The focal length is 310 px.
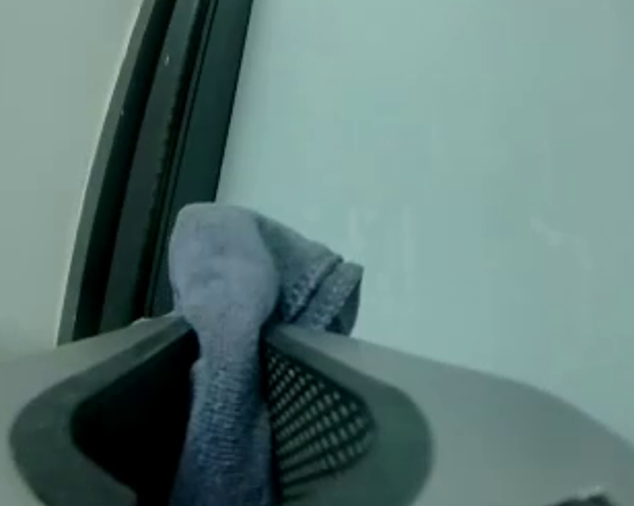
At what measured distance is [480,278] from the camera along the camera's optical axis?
0.212 m

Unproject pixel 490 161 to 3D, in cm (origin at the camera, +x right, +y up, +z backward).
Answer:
(12.2, 5.6, -20.8)

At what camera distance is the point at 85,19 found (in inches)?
7.42

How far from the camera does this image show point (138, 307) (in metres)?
0.235

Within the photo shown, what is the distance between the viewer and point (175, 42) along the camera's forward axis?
21.5cm

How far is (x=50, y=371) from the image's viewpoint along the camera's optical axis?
0.187 ft

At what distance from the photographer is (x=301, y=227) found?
259 mm

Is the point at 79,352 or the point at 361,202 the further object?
the point at 361,202

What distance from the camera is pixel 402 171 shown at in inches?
9.06

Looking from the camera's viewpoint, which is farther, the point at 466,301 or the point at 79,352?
the point at 466,301

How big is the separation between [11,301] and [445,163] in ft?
1.270

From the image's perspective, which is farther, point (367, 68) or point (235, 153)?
point (235, 153)

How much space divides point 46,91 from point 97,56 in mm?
67

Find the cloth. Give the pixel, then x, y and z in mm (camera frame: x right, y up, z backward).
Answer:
(223, 286), at (-30, -12, -100)

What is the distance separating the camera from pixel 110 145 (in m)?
0.230

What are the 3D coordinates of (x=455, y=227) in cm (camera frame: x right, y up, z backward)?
(9.5, 1.4, -21.8)

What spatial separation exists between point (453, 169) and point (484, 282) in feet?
0.255

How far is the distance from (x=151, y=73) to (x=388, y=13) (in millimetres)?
236
